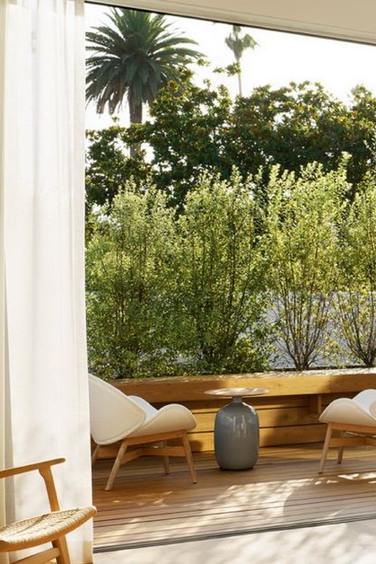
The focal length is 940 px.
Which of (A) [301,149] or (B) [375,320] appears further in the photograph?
(A) [301,149]

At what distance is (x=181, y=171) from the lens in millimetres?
11297

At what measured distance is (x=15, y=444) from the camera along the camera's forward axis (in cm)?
444

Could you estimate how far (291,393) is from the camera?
8232mm

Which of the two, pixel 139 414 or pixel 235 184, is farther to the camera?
pixel 235 184

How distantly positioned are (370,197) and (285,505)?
15.5ft

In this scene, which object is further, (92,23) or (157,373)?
(92,23)

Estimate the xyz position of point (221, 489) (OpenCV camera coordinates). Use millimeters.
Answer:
(226, 1417, 6355)

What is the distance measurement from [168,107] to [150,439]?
5.98 metres

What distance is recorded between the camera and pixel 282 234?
931cm

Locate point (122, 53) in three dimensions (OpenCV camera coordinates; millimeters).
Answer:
(-867, -3037, 12802)

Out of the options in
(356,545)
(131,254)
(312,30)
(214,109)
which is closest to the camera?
(356,545)

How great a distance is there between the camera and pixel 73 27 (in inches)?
186

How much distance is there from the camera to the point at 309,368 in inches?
373

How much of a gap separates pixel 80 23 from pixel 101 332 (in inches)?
174

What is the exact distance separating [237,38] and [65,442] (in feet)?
27.4

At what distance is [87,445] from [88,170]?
21.2ft

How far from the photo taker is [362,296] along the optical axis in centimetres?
959

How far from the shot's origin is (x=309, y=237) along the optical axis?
932 centimetres

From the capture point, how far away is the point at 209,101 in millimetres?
11700

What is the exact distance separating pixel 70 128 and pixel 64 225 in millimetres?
477

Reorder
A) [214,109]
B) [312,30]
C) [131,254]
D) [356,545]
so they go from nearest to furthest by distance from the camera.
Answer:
1. [356,545]
2. [312,30]
3. [131,254]
4. [214,109]

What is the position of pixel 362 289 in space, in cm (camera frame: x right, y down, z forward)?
(180, 8, 959)
